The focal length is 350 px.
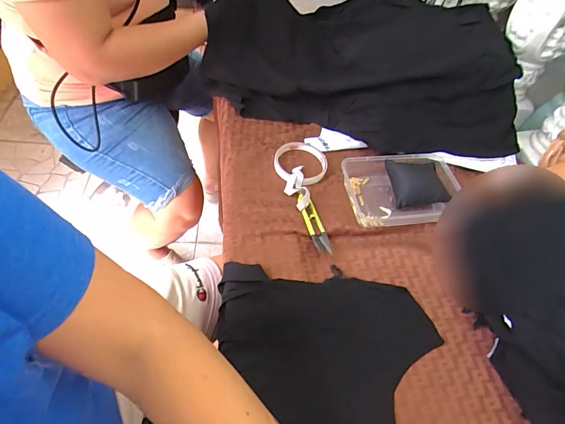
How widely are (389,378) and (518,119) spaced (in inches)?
27.88

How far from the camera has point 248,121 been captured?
23.87 inches

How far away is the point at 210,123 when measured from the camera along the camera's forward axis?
107.4cm

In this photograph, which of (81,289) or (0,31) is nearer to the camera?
(81,289)

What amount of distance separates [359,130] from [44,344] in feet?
1.726

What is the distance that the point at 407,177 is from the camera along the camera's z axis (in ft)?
1.721

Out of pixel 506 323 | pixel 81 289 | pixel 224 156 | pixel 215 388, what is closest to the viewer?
pixel 81 289

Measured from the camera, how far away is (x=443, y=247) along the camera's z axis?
1.710 ft

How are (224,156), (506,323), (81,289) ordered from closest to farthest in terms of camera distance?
(81,289), (506,323), (224,156)

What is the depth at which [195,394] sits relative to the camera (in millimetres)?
276

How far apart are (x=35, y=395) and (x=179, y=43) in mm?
545

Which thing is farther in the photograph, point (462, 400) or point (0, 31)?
point (0, 31)

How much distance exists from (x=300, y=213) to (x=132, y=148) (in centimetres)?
43.5

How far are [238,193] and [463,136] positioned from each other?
0.409 metres

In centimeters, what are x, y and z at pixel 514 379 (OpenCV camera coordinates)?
(25.7, 18.5, 38.8)

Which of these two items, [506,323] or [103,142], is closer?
[506,323]

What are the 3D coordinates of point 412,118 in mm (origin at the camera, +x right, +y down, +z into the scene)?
(227, -164, 614)

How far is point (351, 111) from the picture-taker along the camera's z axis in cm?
63.3

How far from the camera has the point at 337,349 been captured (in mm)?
420

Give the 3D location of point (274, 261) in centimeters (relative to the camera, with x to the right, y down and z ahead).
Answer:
(-1.1, 6.6, 46.9)

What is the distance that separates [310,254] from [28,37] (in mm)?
624

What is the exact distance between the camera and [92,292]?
0.240 m

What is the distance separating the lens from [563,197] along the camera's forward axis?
1.565ft
